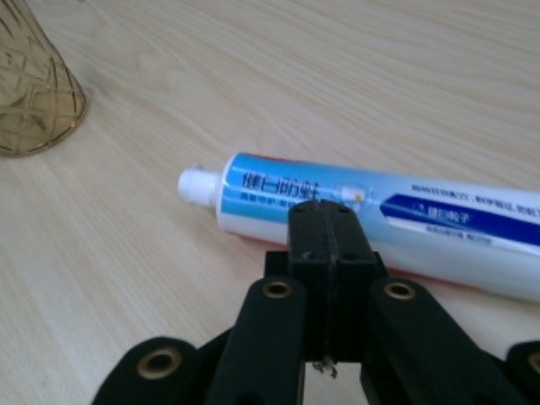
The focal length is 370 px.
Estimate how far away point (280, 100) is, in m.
0.233
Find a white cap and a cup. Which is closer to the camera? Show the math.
White cap: at (198, 181), depth ≈ 16.7 cm
Cup: at (2, 86), depth ≈ 20.3 cm
Comparison: 16.7 < 20.3
Closer to the camera: white cap
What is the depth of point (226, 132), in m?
0.222
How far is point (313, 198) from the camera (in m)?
0.147
